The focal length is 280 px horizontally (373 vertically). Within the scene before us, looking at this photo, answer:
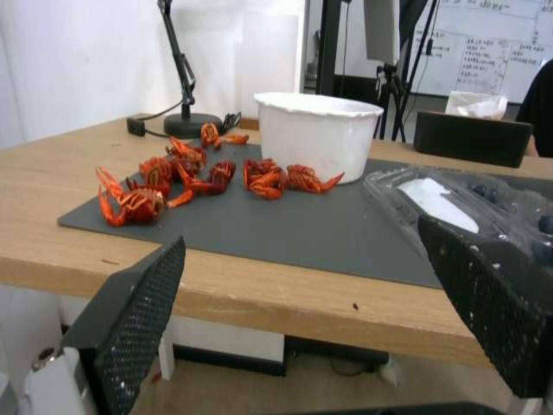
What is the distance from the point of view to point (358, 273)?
0.870 feet

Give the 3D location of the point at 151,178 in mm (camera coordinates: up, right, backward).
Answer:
(32, -159, -362)

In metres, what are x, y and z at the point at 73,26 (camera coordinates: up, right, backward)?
(0.406, -0.590, -0.817)

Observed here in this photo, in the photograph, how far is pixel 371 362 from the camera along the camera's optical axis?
123.5 centimetres

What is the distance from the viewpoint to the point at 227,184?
1.368ft

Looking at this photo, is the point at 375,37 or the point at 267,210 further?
the point at 375,37

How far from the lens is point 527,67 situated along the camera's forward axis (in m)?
2.27

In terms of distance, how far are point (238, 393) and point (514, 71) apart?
2.79 metres

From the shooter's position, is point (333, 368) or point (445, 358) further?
point (333, 368)

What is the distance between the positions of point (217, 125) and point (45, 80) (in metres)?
0.61

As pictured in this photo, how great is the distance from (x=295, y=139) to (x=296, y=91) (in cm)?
41.9

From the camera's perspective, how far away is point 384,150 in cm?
71.8

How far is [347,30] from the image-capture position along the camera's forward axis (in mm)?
2418

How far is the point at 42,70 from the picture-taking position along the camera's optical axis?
2.810ft

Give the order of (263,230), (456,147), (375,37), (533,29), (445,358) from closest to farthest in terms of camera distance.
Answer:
(445,358) → (263,230) → (456,147) → (375,37) → (533,29)

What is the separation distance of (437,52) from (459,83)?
0.28 metres

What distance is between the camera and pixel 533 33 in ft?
7.24

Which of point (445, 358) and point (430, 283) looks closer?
point (445, 358)

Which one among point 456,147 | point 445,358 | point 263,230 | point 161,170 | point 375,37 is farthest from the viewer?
point 375,37

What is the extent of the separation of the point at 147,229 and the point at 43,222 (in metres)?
0.11

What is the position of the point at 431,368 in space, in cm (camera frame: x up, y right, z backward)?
(-52.3, 69.5, -124.8)

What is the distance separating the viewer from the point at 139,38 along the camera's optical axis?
2.669ft

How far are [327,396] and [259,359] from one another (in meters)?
0.29
